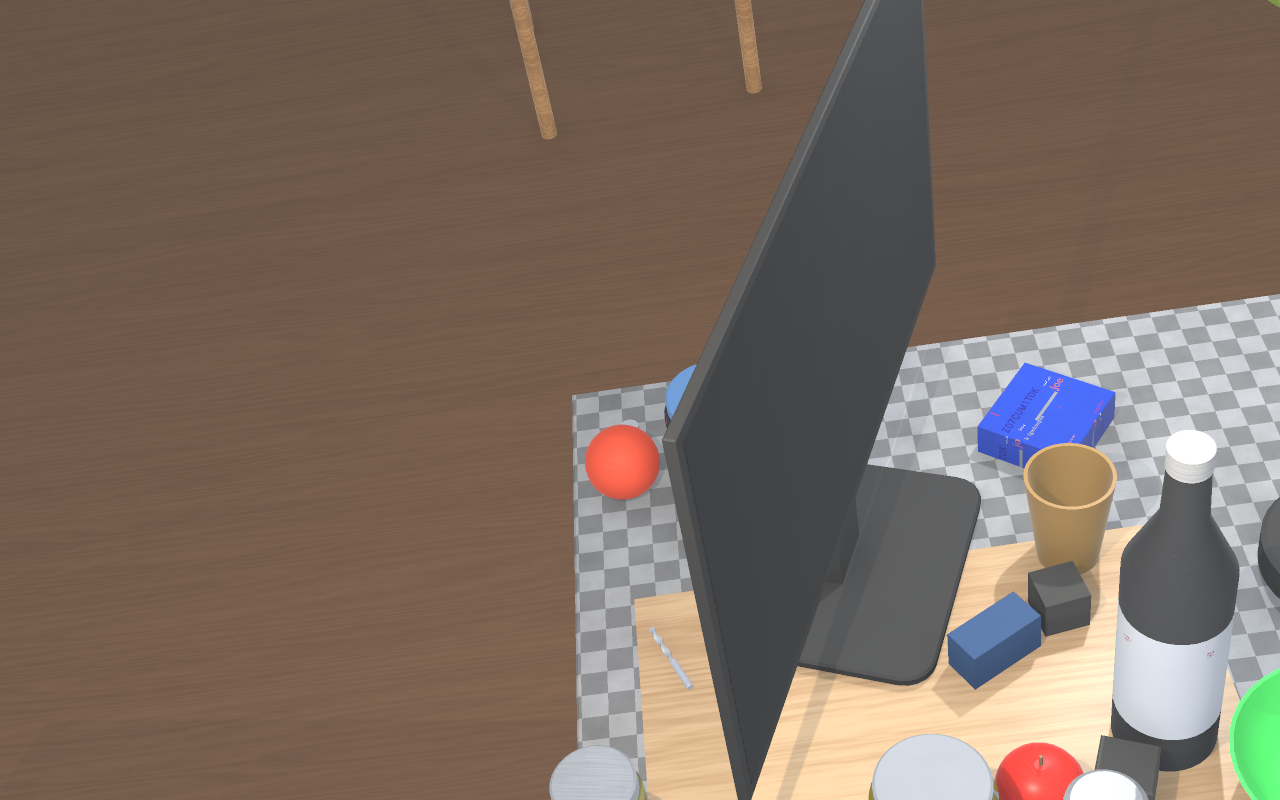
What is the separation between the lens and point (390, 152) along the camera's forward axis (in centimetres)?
308.5

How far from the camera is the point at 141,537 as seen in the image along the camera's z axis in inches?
97.06

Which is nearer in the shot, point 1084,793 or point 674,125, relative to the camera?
point 1084,793

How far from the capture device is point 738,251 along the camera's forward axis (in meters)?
2.722

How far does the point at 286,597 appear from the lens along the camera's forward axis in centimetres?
233.5

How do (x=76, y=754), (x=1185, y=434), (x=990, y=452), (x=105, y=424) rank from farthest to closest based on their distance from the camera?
(x=105, y=424), (x=76, y=754), (x=990, y=452), (x=1185, y=434)

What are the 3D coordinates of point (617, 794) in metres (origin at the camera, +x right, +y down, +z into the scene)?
(-0.015, 0.260, 1.110)

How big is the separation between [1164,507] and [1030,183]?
1732mm

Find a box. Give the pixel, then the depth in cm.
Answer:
(1044,415), 145.3 cm

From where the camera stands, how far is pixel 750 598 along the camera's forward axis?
1090 millimetres

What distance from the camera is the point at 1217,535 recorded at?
1089 millimetres

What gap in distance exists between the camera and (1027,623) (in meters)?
1.290

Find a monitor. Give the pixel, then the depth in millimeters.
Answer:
(820,413), 1200 millimeters

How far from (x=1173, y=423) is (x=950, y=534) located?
23.5cm

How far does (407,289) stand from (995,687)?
167.7 centimetres

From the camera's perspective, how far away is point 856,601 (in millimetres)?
1368

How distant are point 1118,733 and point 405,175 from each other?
205.4 centimetres

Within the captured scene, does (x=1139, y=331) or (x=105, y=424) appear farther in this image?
(x=105, y=424)

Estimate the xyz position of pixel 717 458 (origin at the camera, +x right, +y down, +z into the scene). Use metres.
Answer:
(0.045, 0.034, 0.984)
